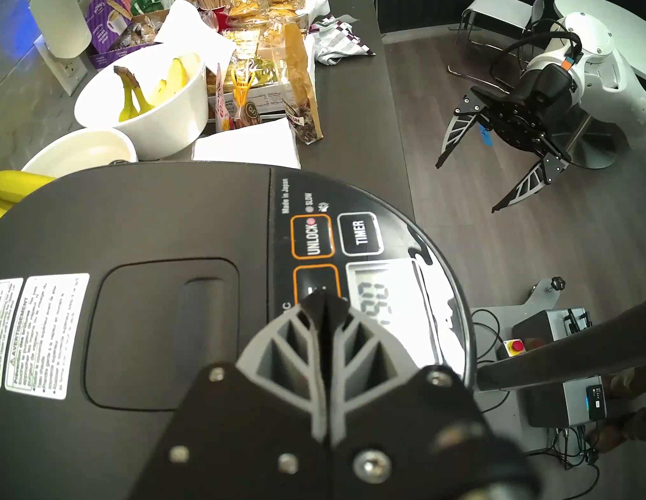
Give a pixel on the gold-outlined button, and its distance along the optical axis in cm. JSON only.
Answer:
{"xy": [313, 285], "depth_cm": 12.3}

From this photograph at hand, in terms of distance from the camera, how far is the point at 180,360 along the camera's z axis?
109 millimetres

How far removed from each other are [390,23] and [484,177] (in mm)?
1509

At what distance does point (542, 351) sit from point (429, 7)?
2.541m

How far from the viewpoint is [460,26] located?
7.094 ft

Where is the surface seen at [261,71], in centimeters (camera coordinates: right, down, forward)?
(-12.7, -36.4, 59.5)

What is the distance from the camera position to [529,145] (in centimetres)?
34.0

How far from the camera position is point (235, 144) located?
48.5cm

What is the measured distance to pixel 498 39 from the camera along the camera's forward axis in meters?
2.148

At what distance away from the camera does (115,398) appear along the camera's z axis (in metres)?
0.102

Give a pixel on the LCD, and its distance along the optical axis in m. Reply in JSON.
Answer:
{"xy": [380, 297], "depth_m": 0.122}

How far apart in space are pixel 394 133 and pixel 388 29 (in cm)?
218.7

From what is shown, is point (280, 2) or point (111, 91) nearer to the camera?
point (111, 91)

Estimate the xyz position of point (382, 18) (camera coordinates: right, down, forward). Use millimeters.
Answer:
(451, -1743, 2096)

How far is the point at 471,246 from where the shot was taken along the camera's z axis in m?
1.400

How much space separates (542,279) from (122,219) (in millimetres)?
1479

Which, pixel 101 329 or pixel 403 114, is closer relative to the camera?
pixel 101 329

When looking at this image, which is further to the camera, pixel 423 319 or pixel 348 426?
pixel 423 319

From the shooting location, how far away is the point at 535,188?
0.323 meters
